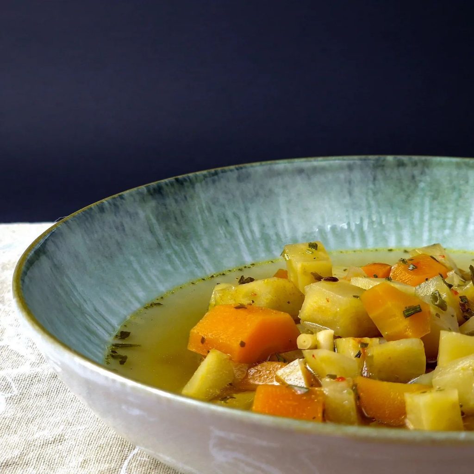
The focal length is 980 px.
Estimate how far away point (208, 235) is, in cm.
30.8
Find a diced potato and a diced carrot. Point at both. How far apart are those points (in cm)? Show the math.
Diced potato: at (261, 295), depth ≈ 25.3 cm
Diced carrot: at (244, 333), depth ≈ 23.6 cm
Gap in the image plane ≈ 0.9 cm
Depth gap = 25.3 − 23.6 = 1.7 cm
Distance = √(gap in the image plane² + depth gap²) = √(0.9² + 1.7²) = 1.9 cm
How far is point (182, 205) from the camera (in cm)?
30.7
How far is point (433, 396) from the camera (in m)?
0.197
